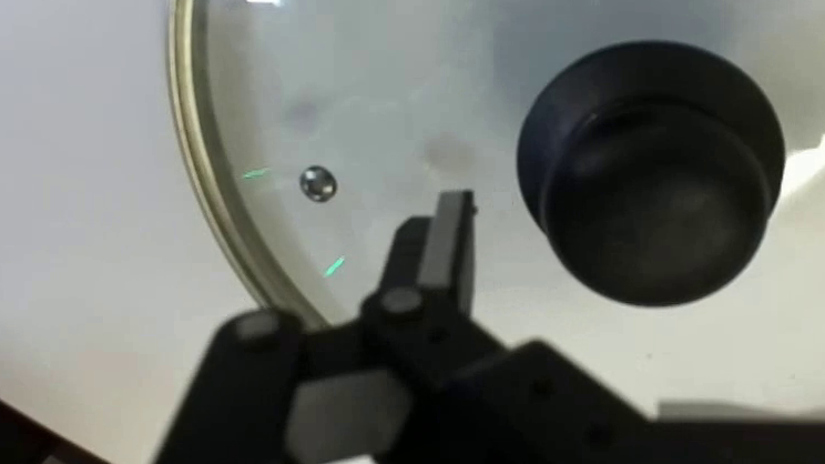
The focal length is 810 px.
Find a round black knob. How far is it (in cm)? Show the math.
Location: (649, 139)
Endpoints: (601, 293), (692, 47)
Size in pixels = sqrt((692 - 601)**2 + (293 - 47)**2) = 262 px
Actual size ~ 5.6 cm
Depth = focal length * actual size / size in pixels = 810 * 5.6 / 262 = 17.3 cm
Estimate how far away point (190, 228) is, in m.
0.251
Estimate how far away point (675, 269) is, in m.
0.165
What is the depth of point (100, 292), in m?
0.261
